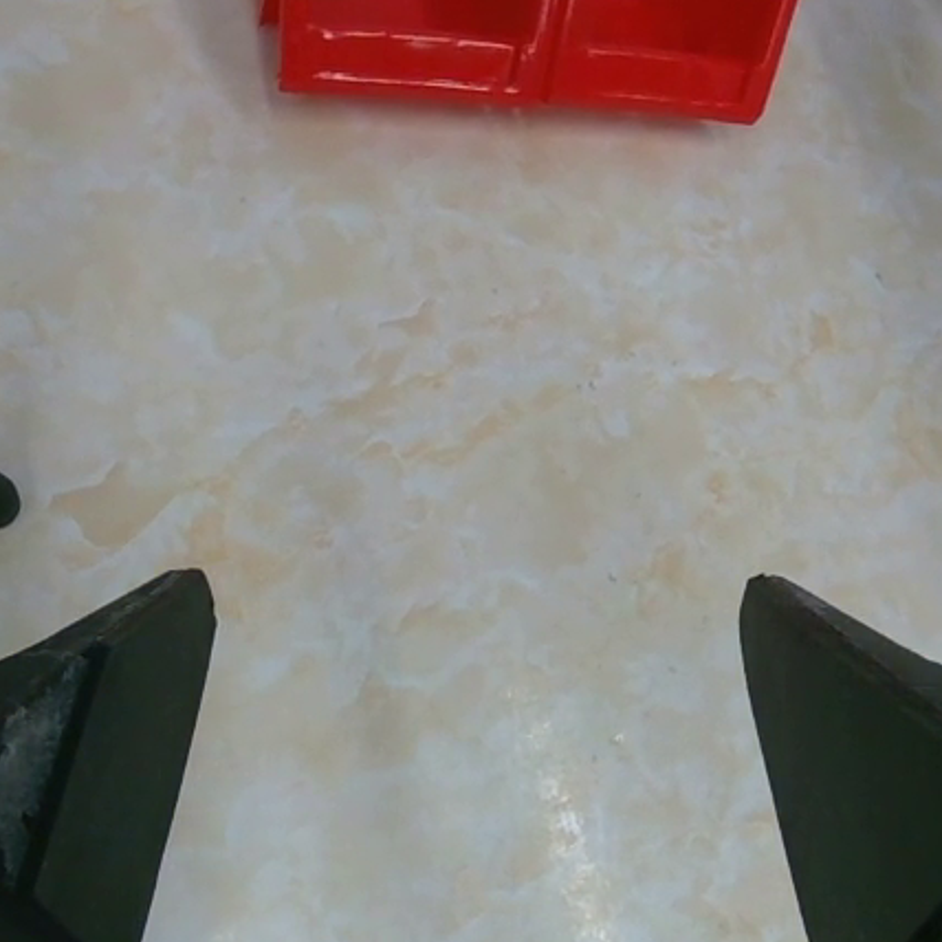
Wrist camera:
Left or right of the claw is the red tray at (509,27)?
right
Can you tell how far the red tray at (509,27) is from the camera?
43.5 cm
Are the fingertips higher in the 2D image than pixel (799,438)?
no
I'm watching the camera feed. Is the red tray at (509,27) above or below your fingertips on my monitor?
above
